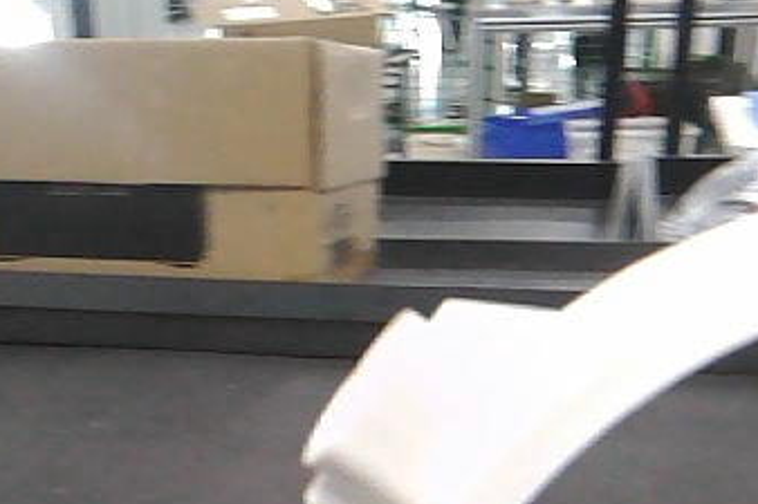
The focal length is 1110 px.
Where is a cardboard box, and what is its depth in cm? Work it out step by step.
Location: (173, 157)
Endpoints: (122, 41), (122, 272)
Size in pixels = 272 − 41 = 231 px
Real size ≈ 21.1 cm
Depth = focal length × real size ÷ size in pixels = 1110 × 21.1 ÷ 231 = 101.4 cm
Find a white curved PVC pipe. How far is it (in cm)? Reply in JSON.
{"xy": [472, 402], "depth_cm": 9.7}
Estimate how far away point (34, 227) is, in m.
1.082
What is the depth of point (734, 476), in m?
0.813
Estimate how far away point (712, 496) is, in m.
0.789
